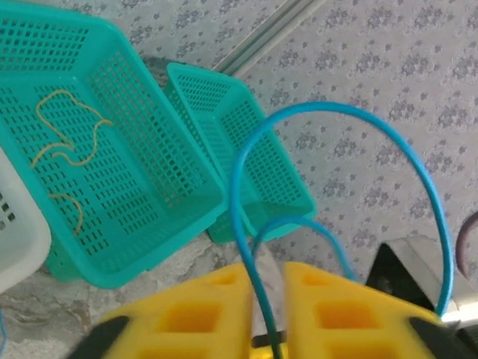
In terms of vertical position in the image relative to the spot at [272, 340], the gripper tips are further up.
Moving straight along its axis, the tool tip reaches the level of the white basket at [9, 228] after 17.4 cm.
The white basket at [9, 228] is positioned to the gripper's left.
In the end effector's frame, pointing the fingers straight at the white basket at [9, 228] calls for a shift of 22.5 cm to the left and 12.3 cm down.
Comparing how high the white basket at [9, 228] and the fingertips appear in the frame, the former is higher.
